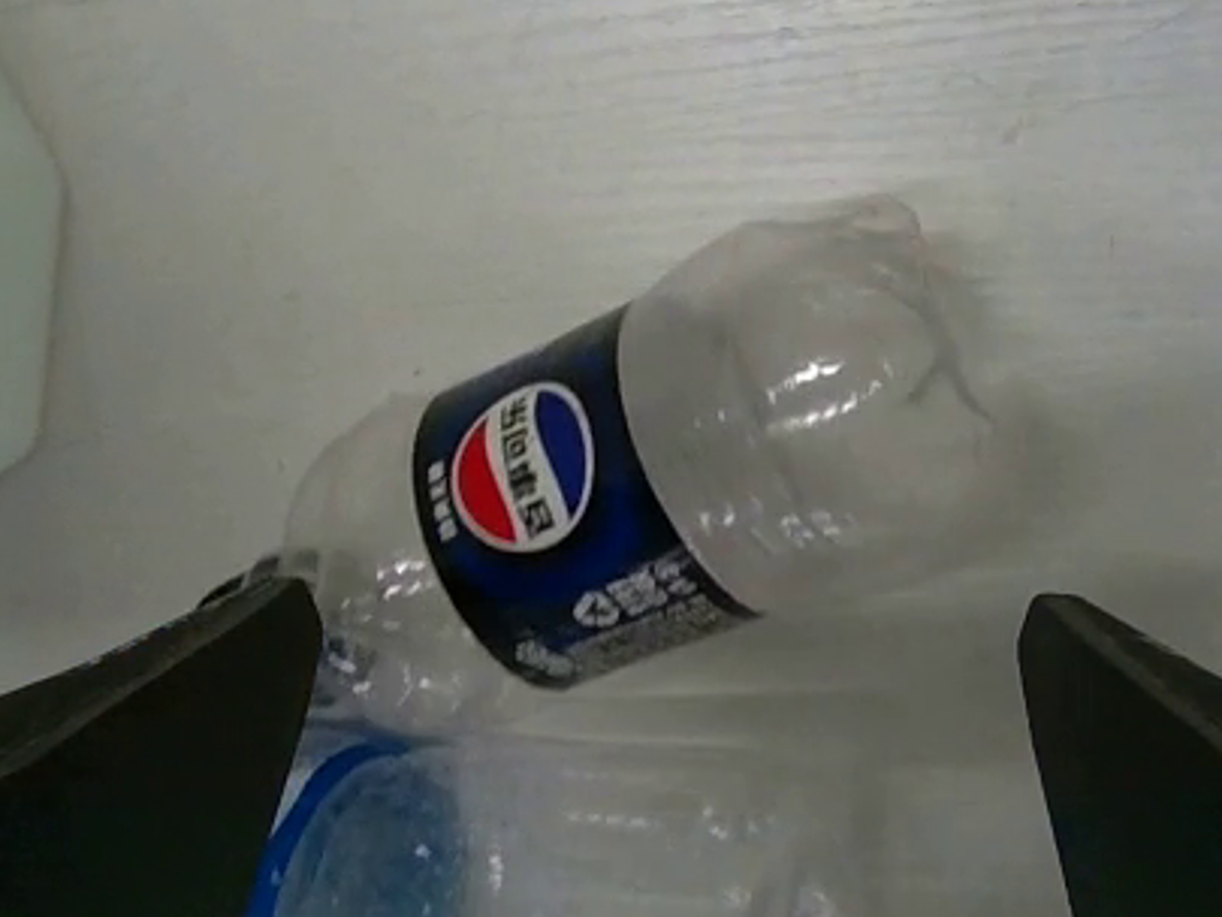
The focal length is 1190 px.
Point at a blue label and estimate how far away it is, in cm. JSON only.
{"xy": [565, 565], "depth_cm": 17.9}
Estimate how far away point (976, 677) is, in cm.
23.1
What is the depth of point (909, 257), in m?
0.207
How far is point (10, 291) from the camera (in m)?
0.246
